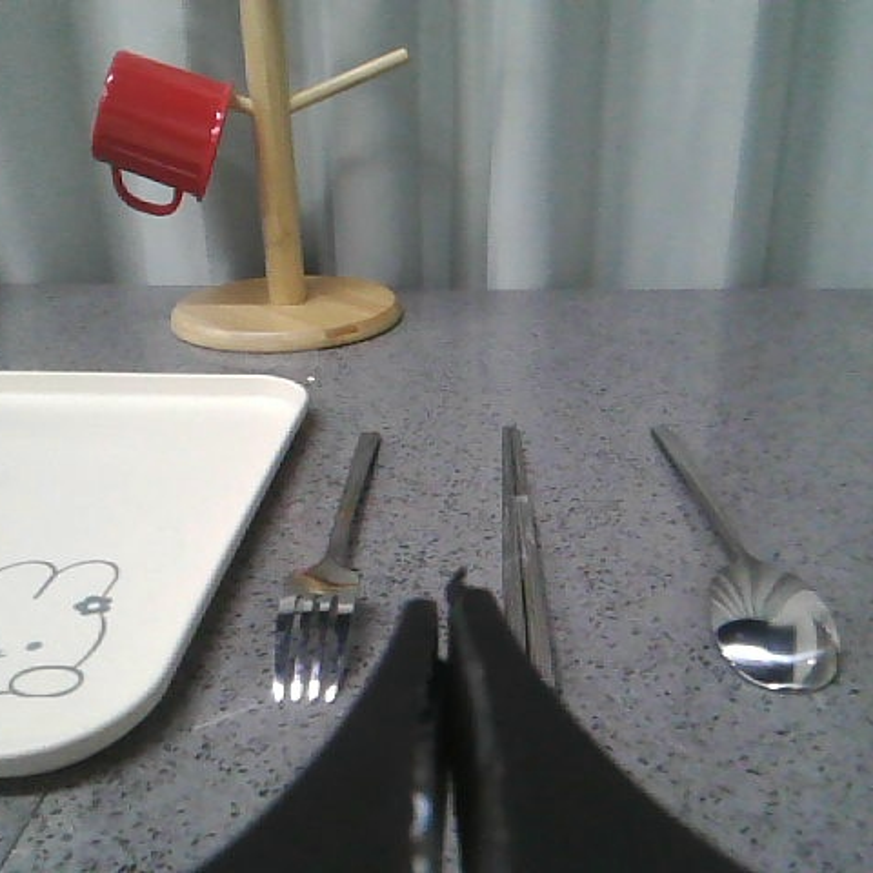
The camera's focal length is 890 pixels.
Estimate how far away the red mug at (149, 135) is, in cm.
48.0
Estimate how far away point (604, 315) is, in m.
0.60
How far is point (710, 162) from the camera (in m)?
0.62
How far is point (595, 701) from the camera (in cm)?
25.2
